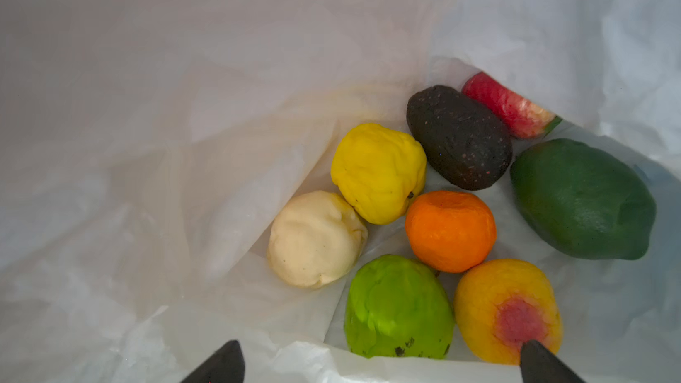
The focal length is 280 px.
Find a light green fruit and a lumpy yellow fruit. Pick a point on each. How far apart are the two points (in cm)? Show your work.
Light green fruit: pixel (400, 314), depth ≈ 17.1 cm
Lumpy yellow fruit: pixel (378, 170), depth ≈ 18.9 cm
Gap across the image ≈ 8.5 cm
Depth gap = 18.9 − 17.1 = 1.8 cm
Straight-line distance = √(gap across the image² + depth gap²) = √(8.5² + 1.8²) = 8.7 cm
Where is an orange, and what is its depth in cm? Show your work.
Location: (449, 224)
Opposite edges: (405, 226), (495, 237)
Size in pixels = √((495 − 405)² + (237 − 226)²) = 91 px
Physical size ≈ 6.2 cm
Distance = focal length × physical size ÷ size in pixels = 280 × 6.2 ÷ 91 = 19.1 cm
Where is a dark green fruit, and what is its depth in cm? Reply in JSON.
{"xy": [585, 200], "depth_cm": 16.9}
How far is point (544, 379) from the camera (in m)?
0.082
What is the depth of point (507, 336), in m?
0.164
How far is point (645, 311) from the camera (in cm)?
19.2
